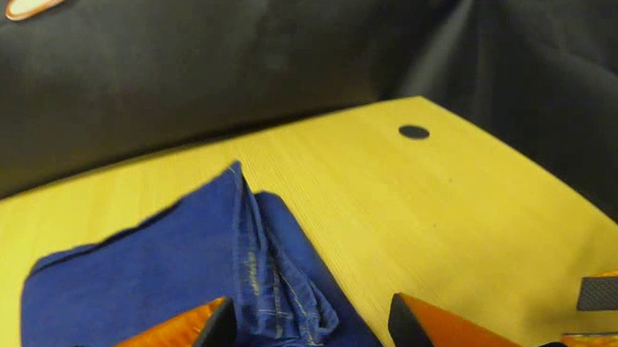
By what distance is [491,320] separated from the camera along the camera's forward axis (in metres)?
0.198

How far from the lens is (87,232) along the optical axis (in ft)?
0.975

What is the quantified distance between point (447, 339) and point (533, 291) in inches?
8.41

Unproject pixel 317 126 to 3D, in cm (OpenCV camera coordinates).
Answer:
(1.3, -8.7, 48.1)

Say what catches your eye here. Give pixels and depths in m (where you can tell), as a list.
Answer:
- blue jeans (199, 280)
- yellow wooden table (463, 214): 0.308 m

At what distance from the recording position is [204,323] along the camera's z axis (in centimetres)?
11.2

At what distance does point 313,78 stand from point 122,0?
0.316 meters

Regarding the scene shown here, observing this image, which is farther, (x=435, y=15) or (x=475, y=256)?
(x=435, y=15)

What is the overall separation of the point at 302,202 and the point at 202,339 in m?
0.243

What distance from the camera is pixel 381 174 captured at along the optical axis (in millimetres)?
371

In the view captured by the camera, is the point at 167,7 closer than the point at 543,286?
No

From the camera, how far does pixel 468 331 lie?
0.095 metres

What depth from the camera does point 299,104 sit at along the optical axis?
1.556 ft

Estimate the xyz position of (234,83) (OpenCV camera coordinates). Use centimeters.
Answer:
(-10.8, -14.9, 40.9)

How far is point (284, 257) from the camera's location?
0.783 ft

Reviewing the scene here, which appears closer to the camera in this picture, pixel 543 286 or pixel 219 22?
pixel 543 286

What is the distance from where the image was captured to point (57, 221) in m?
0.312

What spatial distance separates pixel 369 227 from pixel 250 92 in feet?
0.917
